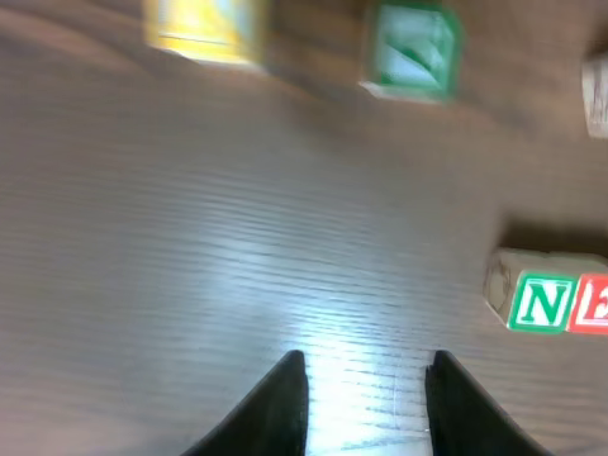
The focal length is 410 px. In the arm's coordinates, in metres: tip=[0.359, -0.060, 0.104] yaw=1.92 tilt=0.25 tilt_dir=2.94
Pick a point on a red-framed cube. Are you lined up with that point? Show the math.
Red-framed cube: at (604, 293)
Spot straight below the gripper: (331, 241)
Gap right in the picture ≈ 0.129 m
Gap up in the picture ≈ -0.020 m
Picture right, in the arm's axes = (cos(yaw), sin(yaw)) = (cos(1.92), sin(1.92)) = (-0.342, 0.940)
Picture up, in the arm's axes = (-sin(yaw), cos(yaw)) = (-0.940, -0.342)
Move = gap right * picture right + gap up * picture up = 0.129 * (-0.342, 0.940) + (-0.020) * (-0.940, -0.342) = (-0.025, 0.128) m
Target = tip + move = (0.359, -0.060) + (-0.025, 0.128) = (0.334, 0.068) m
Distance to move = sqrt((-0.025)^2 + 0.128^2) = 0.130 m
Lined up (within 0.02 m)? 0.130 >= 0.02, so no
